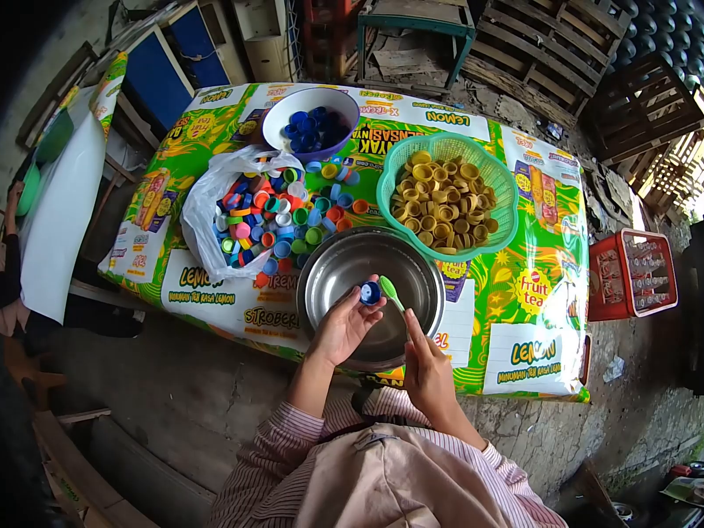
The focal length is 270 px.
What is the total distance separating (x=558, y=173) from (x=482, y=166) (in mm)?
285

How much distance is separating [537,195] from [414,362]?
0.51m

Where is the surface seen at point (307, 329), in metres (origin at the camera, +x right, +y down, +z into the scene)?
(-0.070, 0.100, 0.409)

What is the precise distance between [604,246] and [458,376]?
68.2 centimetres

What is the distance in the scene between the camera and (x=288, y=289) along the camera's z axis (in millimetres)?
497

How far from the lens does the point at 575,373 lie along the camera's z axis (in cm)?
41.2

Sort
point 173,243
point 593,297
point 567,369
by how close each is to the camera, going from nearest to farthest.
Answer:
point 567,369 → point 173,243 → point 593,297

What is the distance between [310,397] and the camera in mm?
323

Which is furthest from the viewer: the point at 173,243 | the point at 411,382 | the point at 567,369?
the point at 173,243

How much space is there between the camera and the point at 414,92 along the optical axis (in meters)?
1.66

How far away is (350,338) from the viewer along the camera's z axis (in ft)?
1.18

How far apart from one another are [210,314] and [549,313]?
2.283ft

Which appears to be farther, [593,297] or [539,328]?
[593,297]

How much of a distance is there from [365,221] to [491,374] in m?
0.38

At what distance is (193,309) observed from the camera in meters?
0.49

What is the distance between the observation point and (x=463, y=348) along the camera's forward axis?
0.45 m

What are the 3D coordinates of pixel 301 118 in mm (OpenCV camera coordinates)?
(-125, -338, 560)

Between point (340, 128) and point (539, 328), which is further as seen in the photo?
point (340, 128)

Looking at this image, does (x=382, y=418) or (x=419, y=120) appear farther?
(x=419, y=120)

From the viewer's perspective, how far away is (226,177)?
0.48 metres

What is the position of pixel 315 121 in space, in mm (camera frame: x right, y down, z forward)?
(-92, -328, 565)

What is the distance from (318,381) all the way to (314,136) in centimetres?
49.1

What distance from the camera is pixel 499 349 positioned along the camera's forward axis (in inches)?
17.28
